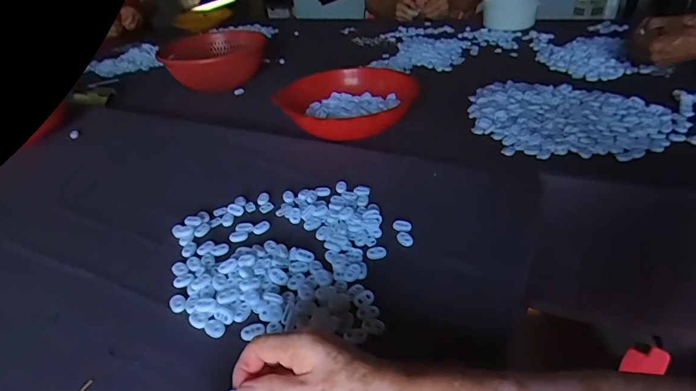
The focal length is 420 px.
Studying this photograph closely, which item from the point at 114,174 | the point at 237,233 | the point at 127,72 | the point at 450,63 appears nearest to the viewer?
the point at 237,233

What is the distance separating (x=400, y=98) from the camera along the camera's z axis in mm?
798

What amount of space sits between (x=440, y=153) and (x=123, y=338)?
48.3 cm

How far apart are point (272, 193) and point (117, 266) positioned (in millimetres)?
211

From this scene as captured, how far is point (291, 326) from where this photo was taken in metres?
0.40

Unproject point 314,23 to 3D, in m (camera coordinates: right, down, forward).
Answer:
(-0.113, -0.575, 1.393)

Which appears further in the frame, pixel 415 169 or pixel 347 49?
pixel 347 49

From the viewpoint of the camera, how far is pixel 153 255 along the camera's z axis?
509mm

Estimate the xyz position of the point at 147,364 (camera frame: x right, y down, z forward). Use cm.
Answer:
(-18.5, 15.6, 38.6)

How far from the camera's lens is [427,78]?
3.326ft

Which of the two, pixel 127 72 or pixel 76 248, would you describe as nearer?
pixel 76 248

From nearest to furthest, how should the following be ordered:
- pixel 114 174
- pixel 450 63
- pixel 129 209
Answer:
1. pixel 129 209
2. pixel 114 174
3. pixel 450 63

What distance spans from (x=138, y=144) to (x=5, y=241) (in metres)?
0.25

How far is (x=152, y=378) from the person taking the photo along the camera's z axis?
375mm

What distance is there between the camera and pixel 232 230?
0.53 m

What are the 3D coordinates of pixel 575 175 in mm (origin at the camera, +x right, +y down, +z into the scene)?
(328, -28, 598)

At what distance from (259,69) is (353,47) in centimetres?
29.2

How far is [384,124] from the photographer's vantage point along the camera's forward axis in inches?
26.53

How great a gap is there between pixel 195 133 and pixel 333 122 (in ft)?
0.82

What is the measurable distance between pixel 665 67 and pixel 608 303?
0.49 m

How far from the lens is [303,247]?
50.4 cm

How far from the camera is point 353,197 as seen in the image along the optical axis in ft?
1.86

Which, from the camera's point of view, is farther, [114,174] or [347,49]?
[347,49]
